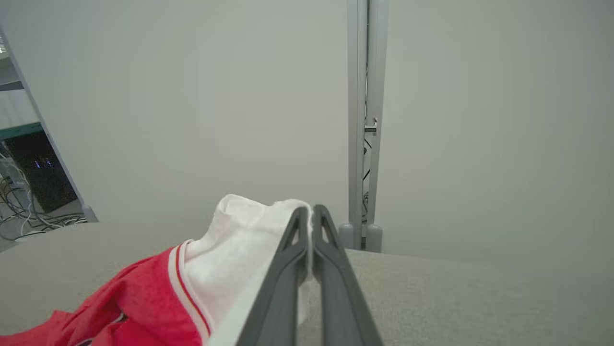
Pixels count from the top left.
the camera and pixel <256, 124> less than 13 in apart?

No

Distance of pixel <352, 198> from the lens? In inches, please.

Maybe 23.0 in.

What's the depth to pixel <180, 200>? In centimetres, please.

Its depth is about 73.8 cm.

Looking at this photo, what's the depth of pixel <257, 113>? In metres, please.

Estimated at 0.554 m.

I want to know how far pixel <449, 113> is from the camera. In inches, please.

Pixel <449, 113> sits about 18.0 in away.

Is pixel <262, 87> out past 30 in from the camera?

No

